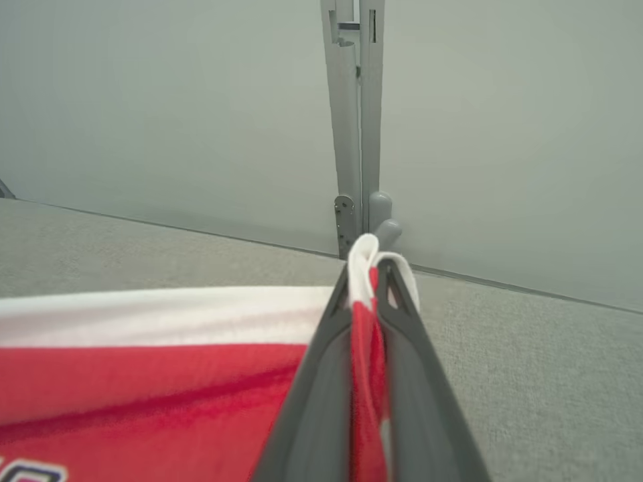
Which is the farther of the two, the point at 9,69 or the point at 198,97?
the point at 9,69

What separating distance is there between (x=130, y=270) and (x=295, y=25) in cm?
34.7

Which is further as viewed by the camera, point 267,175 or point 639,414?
point 267,175

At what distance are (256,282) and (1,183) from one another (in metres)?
1.10

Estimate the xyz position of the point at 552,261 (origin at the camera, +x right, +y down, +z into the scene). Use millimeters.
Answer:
(395, 35, 521)

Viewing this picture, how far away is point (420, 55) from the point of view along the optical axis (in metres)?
0.40

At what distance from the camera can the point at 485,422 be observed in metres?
0.18

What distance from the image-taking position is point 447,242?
22.81 inches

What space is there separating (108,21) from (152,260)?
1.411 ft

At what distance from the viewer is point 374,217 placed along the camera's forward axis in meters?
0.59

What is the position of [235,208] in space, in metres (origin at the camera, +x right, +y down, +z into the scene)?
(-0.173, -0.066, 0.699)

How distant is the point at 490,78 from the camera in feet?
1.26

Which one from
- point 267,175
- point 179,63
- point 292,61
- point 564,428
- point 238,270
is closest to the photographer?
point 564,428

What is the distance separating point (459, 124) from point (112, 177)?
734 millimetres

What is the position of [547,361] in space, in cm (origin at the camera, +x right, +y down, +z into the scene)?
(15.5, 8.3, 20.9)

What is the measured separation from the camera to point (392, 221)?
57.9 cm

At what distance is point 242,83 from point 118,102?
0.27 m

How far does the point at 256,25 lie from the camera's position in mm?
437

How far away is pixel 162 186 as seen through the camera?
734mm

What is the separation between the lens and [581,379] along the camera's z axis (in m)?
0.20

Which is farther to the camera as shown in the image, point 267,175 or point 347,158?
point 267,175

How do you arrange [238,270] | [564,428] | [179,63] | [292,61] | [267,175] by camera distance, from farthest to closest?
[267,175]
[179,63]
[292,61]
[238,270]
[564,428]

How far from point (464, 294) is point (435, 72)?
0.30 m
